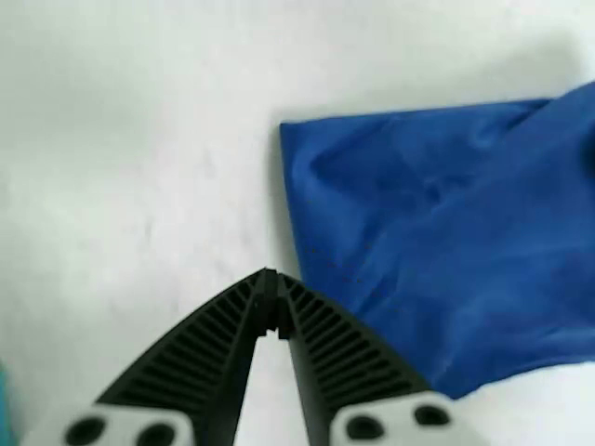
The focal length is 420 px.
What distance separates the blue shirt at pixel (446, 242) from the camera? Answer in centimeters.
20.7 cm.

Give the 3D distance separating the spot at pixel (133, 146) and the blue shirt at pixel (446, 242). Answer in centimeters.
15.5 cm.

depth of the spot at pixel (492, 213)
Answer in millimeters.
202 mm.

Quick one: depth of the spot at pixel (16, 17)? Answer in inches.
6.9 in.

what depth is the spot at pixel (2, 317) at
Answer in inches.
8.5 in.

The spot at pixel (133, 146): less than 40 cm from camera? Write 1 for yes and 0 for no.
1

